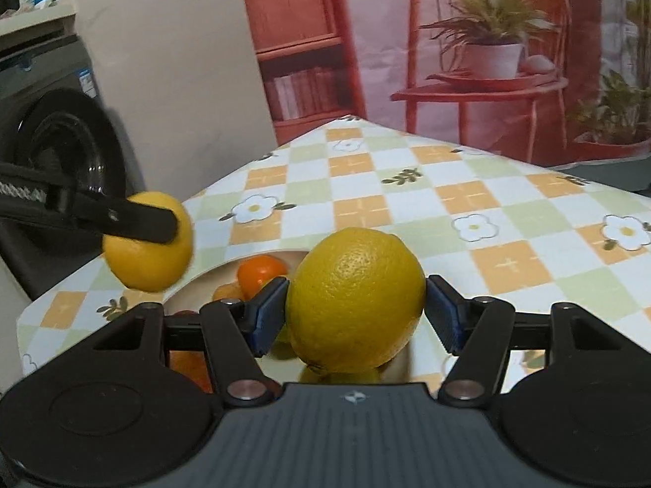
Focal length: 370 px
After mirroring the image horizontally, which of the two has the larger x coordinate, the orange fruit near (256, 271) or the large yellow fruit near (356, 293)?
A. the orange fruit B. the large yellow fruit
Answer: A
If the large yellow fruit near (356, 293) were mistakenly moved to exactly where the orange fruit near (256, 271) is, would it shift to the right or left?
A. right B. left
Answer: B
